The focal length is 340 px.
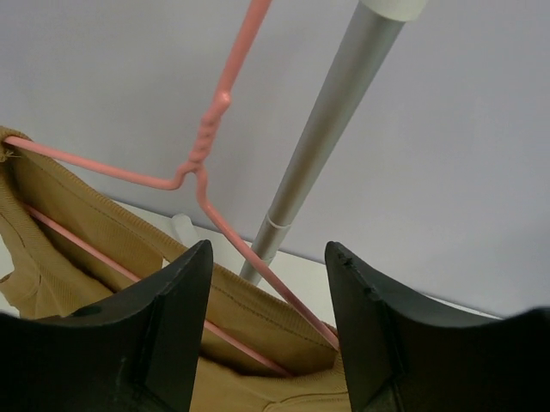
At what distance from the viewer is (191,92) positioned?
1.193 feet

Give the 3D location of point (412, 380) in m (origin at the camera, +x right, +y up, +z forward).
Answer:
(0.026, -0.033, 0.064)

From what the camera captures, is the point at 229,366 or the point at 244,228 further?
the point at 244,228

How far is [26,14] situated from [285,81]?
0.261 m

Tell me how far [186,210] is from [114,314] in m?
0.498

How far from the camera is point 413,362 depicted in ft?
0.203

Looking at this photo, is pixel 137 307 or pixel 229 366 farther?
pixel 229 366

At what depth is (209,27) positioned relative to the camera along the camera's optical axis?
30.2 centimetres

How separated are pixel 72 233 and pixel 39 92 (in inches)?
11.62

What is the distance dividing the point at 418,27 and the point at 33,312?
41.1 cm

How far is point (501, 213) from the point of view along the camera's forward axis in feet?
1.394

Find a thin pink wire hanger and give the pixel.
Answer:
[198,169]

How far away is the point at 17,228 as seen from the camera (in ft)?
0.661

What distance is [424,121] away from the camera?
33.9 cm

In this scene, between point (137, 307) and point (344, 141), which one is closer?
point (137, 307)

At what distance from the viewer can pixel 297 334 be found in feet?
0.546

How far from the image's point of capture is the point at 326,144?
0.584ft

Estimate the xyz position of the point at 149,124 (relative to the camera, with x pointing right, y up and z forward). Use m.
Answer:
(-0.157, 0.105, 0.412)
